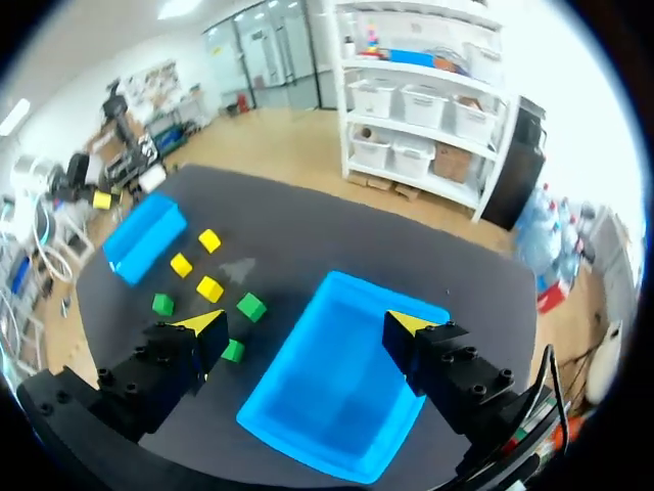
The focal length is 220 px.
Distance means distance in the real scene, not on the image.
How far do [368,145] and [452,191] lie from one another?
67.0 cm

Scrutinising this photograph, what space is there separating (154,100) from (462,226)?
4.918m

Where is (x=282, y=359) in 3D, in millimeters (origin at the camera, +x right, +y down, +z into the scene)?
(-35, 136, 215)

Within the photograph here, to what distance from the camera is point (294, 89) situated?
300.0 cm

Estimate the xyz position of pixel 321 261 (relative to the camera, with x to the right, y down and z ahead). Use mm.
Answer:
(13, 39, 375)

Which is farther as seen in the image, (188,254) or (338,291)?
(188,254)

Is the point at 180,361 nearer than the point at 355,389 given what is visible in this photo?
Yes

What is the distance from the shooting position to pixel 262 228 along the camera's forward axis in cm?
44.5

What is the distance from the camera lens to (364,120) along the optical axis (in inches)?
49.11

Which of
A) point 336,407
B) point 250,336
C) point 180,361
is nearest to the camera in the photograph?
point 180,361

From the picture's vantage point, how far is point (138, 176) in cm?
177.9

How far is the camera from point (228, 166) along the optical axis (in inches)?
86.55

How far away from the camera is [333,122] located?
2.627 meters

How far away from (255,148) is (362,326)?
2.526 metres

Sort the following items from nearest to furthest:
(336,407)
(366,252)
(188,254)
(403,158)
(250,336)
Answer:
(336,407), (250,336), (366,252), (188,254), (403,158)

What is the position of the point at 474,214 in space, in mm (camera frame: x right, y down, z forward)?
(1137, -174, 1218)

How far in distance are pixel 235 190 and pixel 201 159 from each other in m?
2.540

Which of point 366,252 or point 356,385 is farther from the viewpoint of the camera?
point 366,252

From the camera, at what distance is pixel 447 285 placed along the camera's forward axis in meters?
0.308

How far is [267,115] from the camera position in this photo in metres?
3.255

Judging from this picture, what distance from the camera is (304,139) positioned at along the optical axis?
2.352 m

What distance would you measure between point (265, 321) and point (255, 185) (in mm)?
370

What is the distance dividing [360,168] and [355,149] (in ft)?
0.481
